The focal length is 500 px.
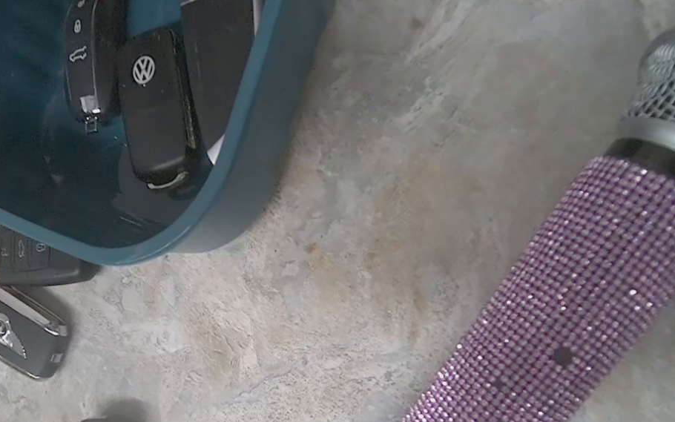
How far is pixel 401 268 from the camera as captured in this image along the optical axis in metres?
0.209

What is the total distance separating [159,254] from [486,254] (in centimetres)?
12.4

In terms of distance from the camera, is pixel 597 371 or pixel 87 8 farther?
pixel 87 8

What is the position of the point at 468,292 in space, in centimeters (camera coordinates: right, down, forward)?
(5.0, 3.1, 20.1)

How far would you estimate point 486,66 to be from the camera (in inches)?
8.37

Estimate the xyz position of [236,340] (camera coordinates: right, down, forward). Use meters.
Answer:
(-0.048, 0.057, 0.223)

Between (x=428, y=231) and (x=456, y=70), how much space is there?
2.38 inches

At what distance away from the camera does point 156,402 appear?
0.230m

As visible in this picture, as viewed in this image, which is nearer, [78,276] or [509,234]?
[509,234]

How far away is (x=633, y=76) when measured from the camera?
0.199 metres

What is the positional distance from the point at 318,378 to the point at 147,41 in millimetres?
167

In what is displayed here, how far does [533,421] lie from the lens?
0.503 ft

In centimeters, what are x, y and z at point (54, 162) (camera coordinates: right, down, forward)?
(-15.4, -2.4, 25.9)

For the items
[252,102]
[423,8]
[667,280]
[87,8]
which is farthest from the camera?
[87,8]

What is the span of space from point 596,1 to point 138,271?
0.721ft

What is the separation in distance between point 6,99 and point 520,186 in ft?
0.817

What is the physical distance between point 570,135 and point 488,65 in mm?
39

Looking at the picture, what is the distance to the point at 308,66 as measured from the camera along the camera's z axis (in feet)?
0.708

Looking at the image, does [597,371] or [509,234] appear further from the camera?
[509,234]

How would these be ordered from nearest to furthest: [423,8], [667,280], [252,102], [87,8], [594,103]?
[667,280] → [252,102] → [594,103] → [423,8] → [87,8]

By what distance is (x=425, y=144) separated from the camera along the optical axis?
0.214 m

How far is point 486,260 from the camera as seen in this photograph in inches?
7.91

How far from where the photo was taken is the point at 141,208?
242 millimetres
